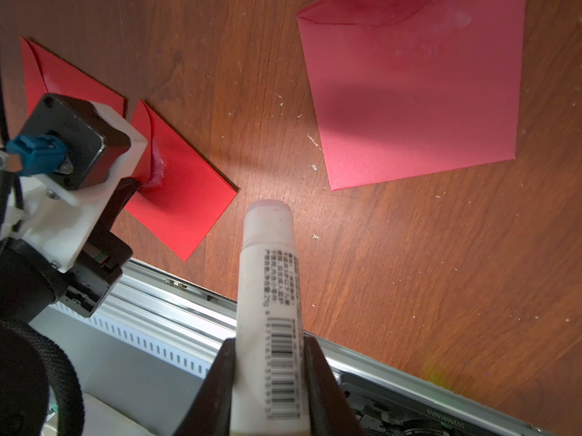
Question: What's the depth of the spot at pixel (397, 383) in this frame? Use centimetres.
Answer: about 24.5 cm

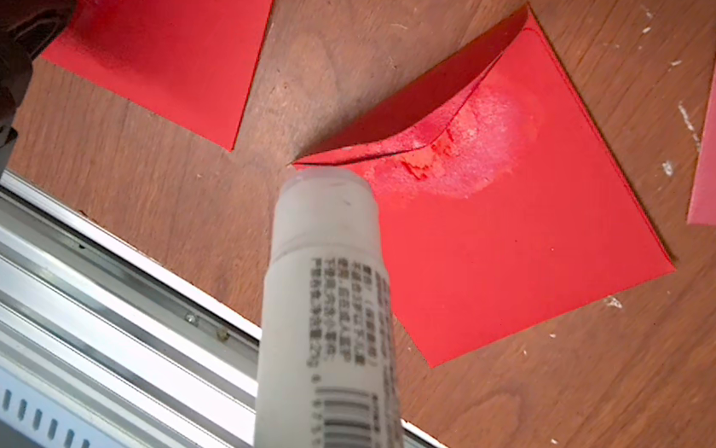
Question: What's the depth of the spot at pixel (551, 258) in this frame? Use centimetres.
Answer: about 23.3 cm

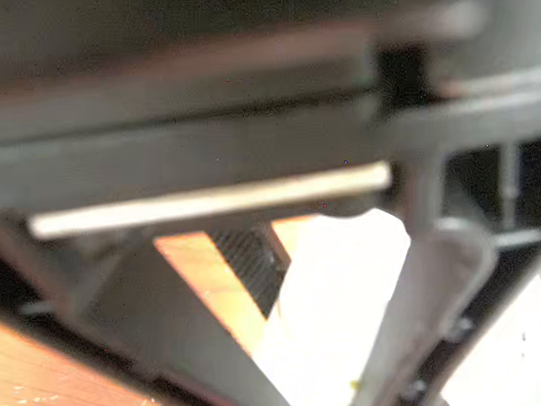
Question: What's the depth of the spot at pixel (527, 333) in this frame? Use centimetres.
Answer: about 24.4 cm

